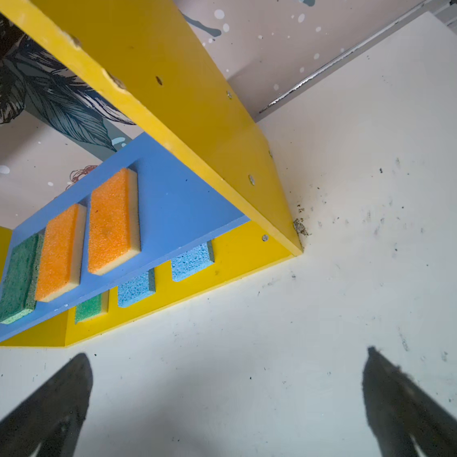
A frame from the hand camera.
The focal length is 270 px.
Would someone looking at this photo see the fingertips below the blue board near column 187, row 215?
Yes
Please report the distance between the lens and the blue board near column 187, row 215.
0.296 metres
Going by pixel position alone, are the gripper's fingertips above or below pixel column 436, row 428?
Above
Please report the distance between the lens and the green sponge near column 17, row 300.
0.393 metres
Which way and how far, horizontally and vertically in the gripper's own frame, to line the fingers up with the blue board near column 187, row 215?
0.041 metres to the left and 0.050 metres down
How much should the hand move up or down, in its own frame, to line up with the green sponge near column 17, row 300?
0.198 metres down
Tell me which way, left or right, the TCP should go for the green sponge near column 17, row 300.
Left
